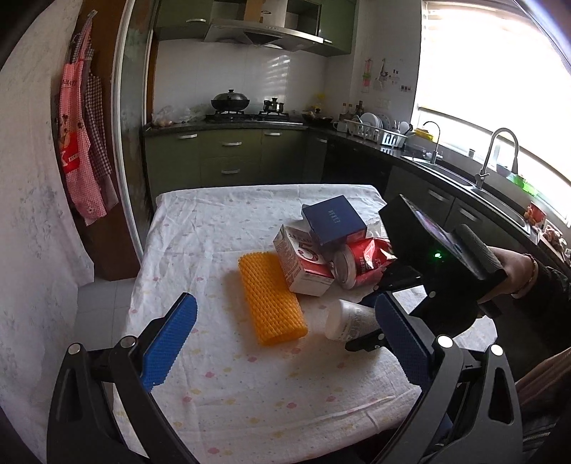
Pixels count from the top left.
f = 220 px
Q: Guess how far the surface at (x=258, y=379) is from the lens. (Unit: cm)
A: About 19.1cm from the camera.
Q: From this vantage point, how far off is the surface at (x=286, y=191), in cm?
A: Close to 55.7cm.
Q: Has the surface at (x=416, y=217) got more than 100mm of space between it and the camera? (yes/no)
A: yes
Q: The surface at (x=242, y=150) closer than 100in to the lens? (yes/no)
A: yes
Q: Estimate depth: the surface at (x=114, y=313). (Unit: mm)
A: It's roughly 883mm from the lens.
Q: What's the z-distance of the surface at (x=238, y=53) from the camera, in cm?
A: Roughly 146.5cm from the viewpoint.
